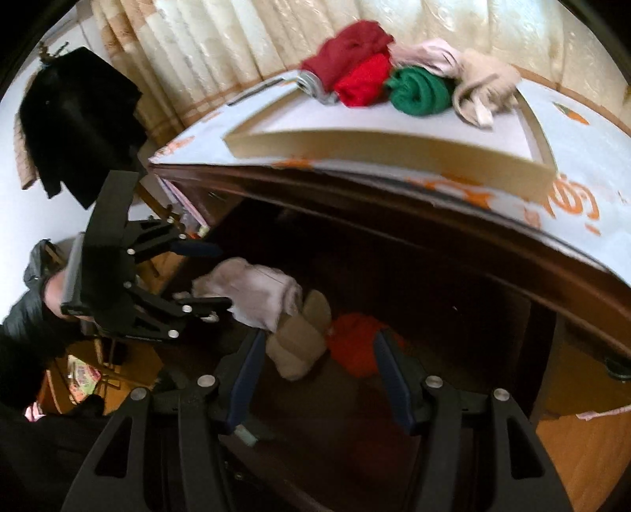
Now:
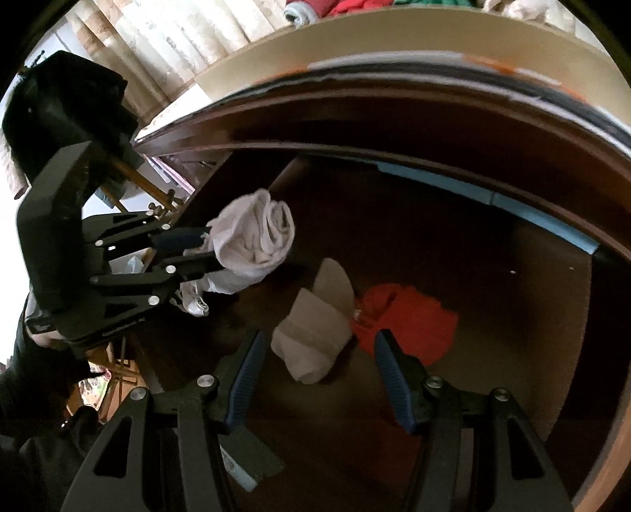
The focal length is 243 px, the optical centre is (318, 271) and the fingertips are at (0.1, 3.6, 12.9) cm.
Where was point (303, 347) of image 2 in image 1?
[290, 355]
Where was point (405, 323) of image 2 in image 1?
[364, 341]
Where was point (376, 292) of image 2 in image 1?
[345, 317]
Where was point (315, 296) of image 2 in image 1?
[301, 317]
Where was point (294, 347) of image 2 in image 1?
[283, 354]
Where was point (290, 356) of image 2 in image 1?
[280, 360]
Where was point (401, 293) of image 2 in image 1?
[364, 319]
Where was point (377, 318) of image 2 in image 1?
[345, 337]
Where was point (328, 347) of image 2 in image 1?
[307, 356]
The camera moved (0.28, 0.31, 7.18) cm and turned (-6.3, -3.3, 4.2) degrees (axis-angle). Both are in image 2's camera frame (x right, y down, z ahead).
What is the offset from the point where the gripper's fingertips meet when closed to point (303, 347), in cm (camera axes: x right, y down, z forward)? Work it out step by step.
Match in image 1: (290, 355)
Lens distortion: small
Without the rotation = (290, 355) rotated by (6.3, 3.3, -4.2) degrees = (310, 327)
Disparity in y = 327 - 347 = -20 px
Pixels from centre = 327 - 271 = 56 px
Depth = (focal length · move down - pixels from centre · move ahead) / disparity = (243 · 0.31 - 56 · 7.18) / (-20) = (75.33 - 402.08) / (-20) = -326.75 / (-20) = 16.3 cm
Right of the camera ≈ -1.1 cm
Down from the camera ≈ 5.4 cm
From the fingertips = (right, down, depth) - fingertips = (-1.1, 5.4, 16.3) - (0.1, 3.6, 12.9) = (-1.2, 1.8, 3.4) cm
Is that point where the fingertips would close? no
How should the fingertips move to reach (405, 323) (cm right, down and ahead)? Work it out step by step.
Match in image 1: (364, 341)
Lens distortion: small
Without the rotation = (364, 341) rotated by (6.3, 3.3, -4.2) degrees = (381, 310)
Disparity in x = 381 - 405 = -24 px
Pixels from centre = 381 - 318 = 63 px
Depth = (focal length · move right - pixels from centre · move ahead) / disparity = (243 · 0.28 - 63 · 7.18) / (-24) = (68.04 - 452.34) / (-24) = -384.3 / (-24) = 16.0 cm
Right of the camera ≈ 6.1 cm
Down from the camera ≈ 3.7 cm
From the fingertips = (right, down, depth) - fingertips = (6.1, 3.7, 16.0) - (0.1, 3.6, 12.9) = (6.0, 0.1, 3.1) cm
Is that point where the fingertips would close? no
